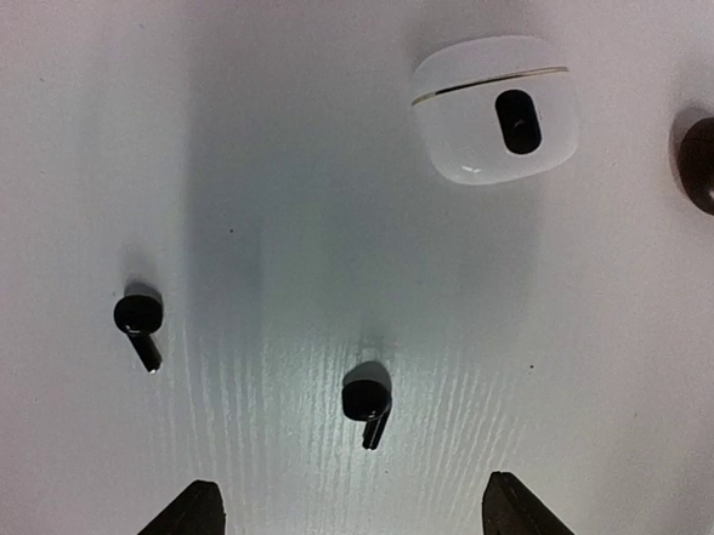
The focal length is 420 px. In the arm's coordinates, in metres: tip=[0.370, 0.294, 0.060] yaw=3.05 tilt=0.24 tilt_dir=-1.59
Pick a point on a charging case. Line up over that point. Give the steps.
Charging case: at (494, 100)
Spot straight below the gripper: (351, 406)
Offset right in the image ≈ 0.043 m
Offset up in the image ≈ 0.101 m
Image right, in the arm's axes = (cos(yaw), sin(yaw)) = (cos(3.05), sin(3.05)) = (-0.996, 0.091)
Image up, in the arm's axes = (-sin(yaw), cos(yaw)) = (-0.091, -0.996)
Move = offset right × image right + offset up × image up = 0.043 × (-0.996, 0.091) + 0.101 × (-0.091, -0.996) = (-0.052, -0.097) m
Target = tip + move = (0.370, 0.294) + (-0.052, -0.097) = (0.318, 0.197) m
Length of the move = √((-0.052)² + (-0.097)²) = 0.110 m
Lined up already (within 0.02 m)? 0.110 ≥ 0.02, so no
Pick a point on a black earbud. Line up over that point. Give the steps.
Black earbud: at (137, 314)
Spot straight below the gripper: (351, 406)
Offset right in the image ≈ -0.076 m
Offset up in the image ≈ 0.034 m
Image right, in the arm's axes = (cos(yaw), sin(yaw)) = (cos(3.05), sin(3.05)) = (-0.996, 0.091)
Image up, in the arm's axes = (-sin(yaw), cos(yaw)) = (-0.091, -0.996)
Move = offset right × image right + offset up × image up = -0.076 × (-0.996, 0.091) + 0.034 × (-0.091, -0.996) = (0.073, -0.041) m
Target = tip + move = (0.370, 0.294) + (0.073, -0.041) = (0.443, 0.253) m
Length of the move = √(0.073² + (-0.041)²) = 0.084 m
Lined up already (within 0.02 m)? 0.084 ≥ 0.02, so no
